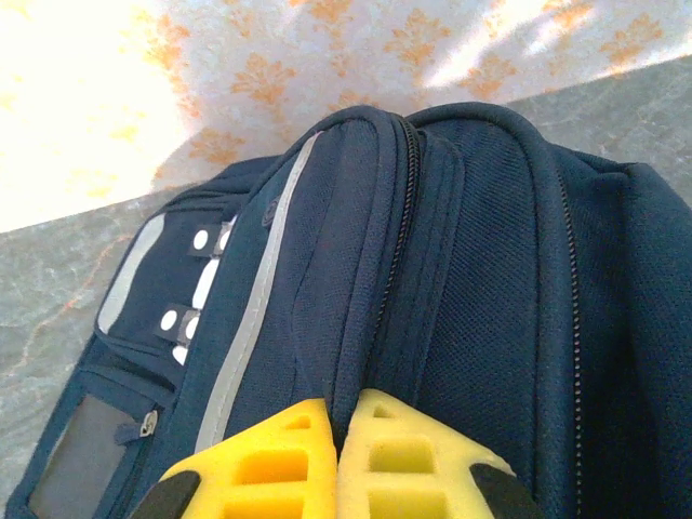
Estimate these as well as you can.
### Tell me how far into the scene point [285, 30] sits, measured from the camera. (Unit: mm) Answer in JSON.
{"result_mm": 348}

### How much larger is the depth of point [599, 21] than that of point [467, 175]? (Unit: mm) Answer in JSON.
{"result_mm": 274}

### So how far away from us is point [461, 457] in this picture? (Unit: mm) Answer in JSON.
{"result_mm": 65}

### Using depth, how far is point [626, 60] from point [118, 208]? (Unit: mm) Answer in JSON.
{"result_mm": 570}

### Not the pixel distance, the real one: how far is point [285, 30] from point [599, 21]? (Unit: mm) Answer in JSON.
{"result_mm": 294}

